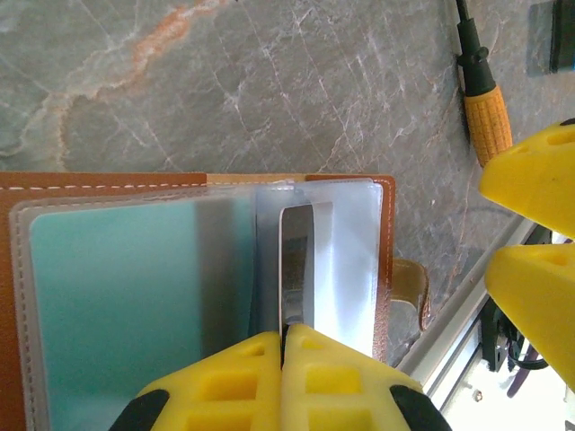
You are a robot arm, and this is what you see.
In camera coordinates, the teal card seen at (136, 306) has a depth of 8.4 centimetres.
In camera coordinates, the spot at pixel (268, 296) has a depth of 10.0 centimetres.
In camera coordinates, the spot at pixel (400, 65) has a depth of 16.8 centimetres.
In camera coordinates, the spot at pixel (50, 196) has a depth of 7.4 centimetres.
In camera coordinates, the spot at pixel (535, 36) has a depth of 31.4 centimetres.
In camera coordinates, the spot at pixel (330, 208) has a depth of 13.3 centimetres.
